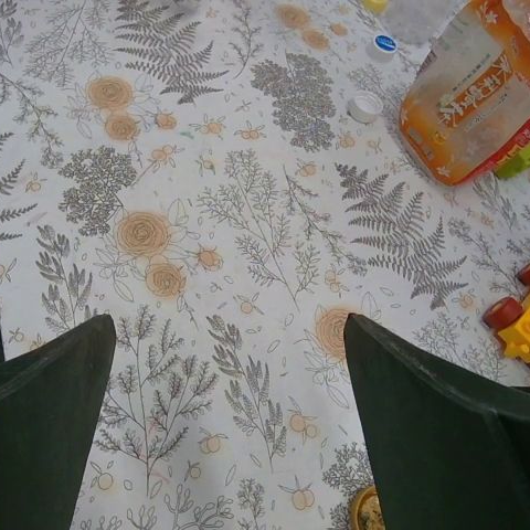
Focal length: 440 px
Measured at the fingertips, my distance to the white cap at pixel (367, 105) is three hundred sixty-eight millimetres.
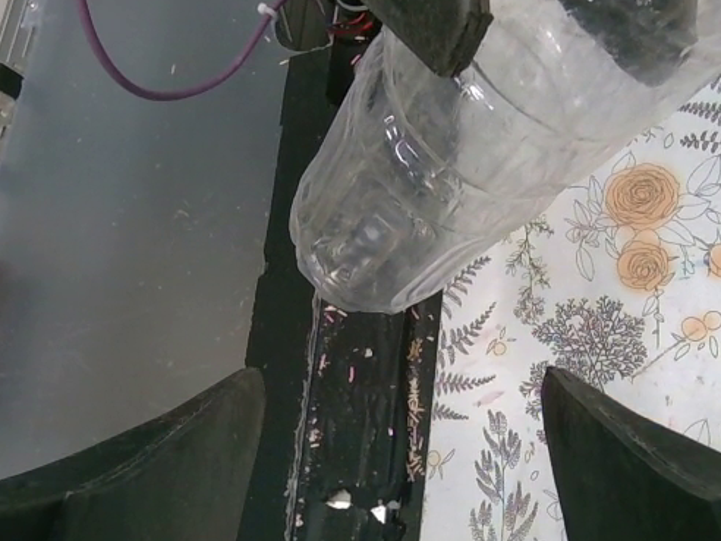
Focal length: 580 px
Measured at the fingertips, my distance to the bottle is fifty-five millimetres.
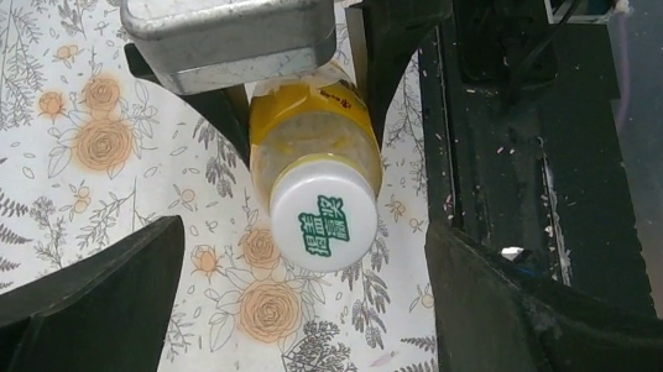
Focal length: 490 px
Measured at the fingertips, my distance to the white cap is twenty-four millimetres.
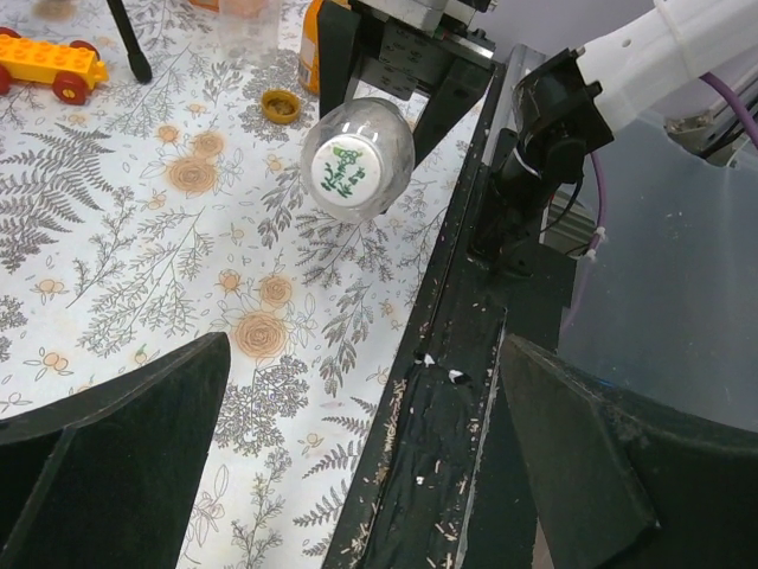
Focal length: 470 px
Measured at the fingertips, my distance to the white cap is seventy-nine millimetres.
